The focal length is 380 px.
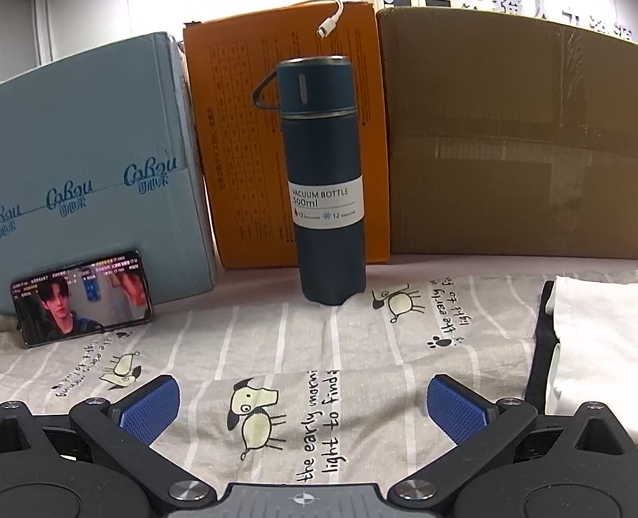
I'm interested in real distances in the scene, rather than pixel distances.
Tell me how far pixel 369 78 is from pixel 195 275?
270mm

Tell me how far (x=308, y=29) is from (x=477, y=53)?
0.172 metres

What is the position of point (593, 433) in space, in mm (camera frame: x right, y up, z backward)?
(67, -40, -68)

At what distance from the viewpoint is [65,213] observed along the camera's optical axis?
32.3cm

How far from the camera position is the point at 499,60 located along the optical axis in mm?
329

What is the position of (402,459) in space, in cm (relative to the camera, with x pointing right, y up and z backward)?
(4.9, -11.4, -19.6)

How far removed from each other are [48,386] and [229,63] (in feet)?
1.153

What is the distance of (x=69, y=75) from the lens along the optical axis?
27.4 cm

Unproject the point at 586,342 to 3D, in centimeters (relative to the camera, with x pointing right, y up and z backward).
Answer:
(20.2, -5.9, -23.4)

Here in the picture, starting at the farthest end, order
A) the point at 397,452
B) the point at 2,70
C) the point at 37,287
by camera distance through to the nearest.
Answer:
1. the point at 2,70
2. the point at 37,287
3. the point at 397,452

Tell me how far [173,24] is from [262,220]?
3.848 m

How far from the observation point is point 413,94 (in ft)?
1.185

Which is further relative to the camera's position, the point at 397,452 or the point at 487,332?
the point at 487,332

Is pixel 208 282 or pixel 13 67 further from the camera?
pixel 13 67

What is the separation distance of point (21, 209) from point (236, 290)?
0.251 metres

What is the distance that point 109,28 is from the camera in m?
3.058

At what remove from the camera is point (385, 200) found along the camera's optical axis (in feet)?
1.318

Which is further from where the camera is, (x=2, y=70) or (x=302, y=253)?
(x=2, y=70)

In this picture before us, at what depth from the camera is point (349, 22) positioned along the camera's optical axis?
0.322 meters

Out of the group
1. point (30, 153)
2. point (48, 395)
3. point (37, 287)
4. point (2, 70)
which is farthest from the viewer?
point (2, 70)

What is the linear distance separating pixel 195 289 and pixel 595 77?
0.511 m

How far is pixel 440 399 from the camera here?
115mm

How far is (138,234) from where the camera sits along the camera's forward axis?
356mm
